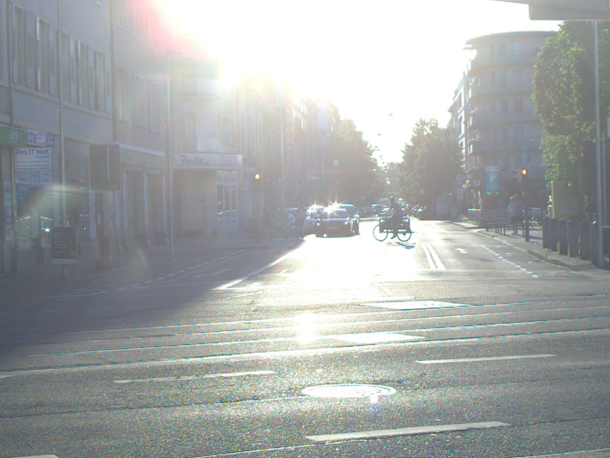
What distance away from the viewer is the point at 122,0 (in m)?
57.1

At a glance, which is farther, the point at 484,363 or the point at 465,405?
the point at 484,363

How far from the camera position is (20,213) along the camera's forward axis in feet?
136

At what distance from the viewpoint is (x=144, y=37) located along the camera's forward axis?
201 ft

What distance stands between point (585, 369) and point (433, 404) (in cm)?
275

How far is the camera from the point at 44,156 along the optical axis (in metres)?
42.4

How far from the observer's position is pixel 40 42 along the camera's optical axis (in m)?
44.1

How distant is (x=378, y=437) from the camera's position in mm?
10735

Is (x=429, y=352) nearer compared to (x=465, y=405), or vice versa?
(x=465, y=405)

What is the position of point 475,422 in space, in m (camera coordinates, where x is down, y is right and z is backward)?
(1.35, 1.20, -11.21)

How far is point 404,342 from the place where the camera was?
1766 cm

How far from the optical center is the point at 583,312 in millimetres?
21231

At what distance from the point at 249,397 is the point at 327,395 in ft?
2.14

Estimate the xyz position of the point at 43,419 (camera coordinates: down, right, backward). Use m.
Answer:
(1.39, -1.93, -11.86)

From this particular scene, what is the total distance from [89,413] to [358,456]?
2.95 metres

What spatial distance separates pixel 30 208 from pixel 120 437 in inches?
1264

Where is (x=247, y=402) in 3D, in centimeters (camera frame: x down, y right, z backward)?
(133, -44, -1241)

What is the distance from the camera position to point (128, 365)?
1564cm

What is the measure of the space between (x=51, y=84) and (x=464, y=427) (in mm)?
35441

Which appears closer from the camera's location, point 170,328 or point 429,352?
point 429,352

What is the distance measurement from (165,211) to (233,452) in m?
56.8

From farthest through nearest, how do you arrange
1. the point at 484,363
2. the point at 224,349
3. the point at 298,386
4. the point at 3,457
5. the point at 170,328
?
the point at 170,328
the point at 224,349
the point at 484,363
the point at 298,386
the point at 3,457

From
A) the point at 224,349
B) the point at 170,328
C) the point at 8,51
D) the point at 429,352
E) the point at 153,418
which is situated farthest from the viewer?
the point at 8,51
